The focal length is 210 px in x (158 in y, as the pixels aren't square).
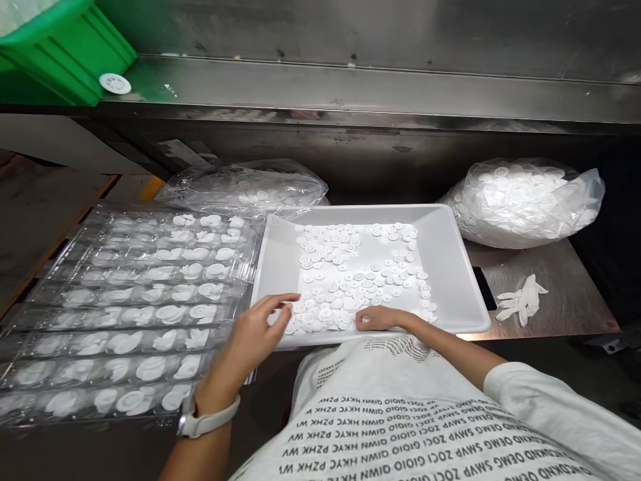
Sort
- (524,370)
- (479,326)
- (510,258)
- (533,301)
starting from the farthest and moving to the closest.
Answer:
1. (510,258)
2. (533,301)
3. (479,326)
4. (524,370)

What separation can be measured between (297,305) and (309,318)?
0.046m

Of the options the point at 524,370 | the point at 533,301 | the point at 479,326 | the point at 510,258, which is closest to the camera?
the point at 524,370

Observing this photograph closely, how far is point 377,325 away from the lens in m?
0.381

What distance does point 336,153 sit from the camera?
55.3 cm

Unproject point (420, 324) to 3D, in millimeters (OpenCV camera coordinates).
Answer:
(171, 194, 343)

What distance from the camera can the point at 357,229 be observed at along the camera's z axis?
606 mm

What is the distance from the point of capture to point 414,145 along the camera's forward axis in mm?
475

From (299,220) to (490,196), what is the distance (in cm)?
48.0

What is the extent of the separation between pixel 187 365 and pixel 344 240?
423 mm

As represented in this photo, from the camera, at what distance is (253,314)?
30.1 cm

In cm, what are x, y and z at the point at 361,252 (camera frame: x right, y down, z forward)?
(11.0, 4.3, 57.4)

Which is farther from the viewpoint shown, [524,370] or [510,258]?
[510,258]

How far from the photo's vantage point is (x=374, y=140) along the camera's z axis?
1.560 feet

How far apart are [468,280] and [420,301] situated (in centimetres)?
13.9

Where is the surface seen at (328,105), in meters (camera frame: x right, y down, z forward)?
(0.012, -0.242, 0.295)

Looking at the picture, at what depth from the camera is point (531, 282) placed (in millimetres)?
455

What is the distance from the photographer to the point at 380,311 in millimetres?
404

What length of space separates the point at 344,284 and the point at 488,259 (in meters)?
0.418

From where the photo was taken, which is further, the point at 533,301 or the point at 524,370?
the point at 533,301

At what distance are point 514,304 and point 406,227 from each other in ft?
1.272

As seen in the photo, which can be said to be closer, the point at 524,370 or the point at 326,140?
the point at 524,370

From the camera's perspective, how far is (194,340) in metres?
0.419
